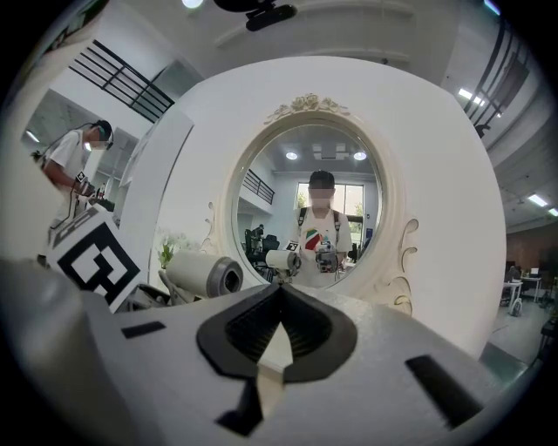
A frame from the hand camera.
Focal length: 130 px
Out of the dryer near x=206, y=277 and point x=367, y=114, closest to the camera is the dryer near x=206, y=277.
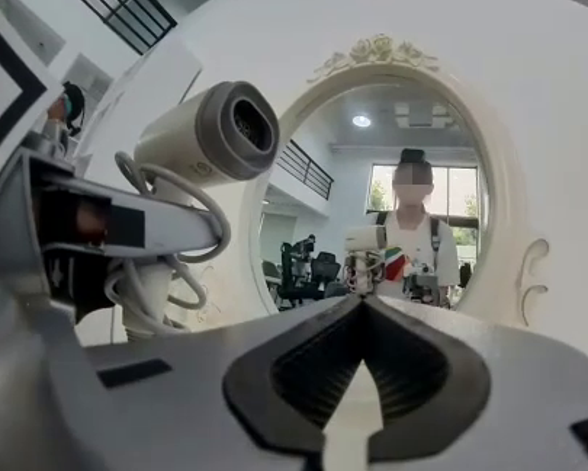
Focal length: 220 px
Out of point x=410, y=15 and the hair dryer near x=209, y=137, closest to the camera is the hair dryer near x=209, y=137.
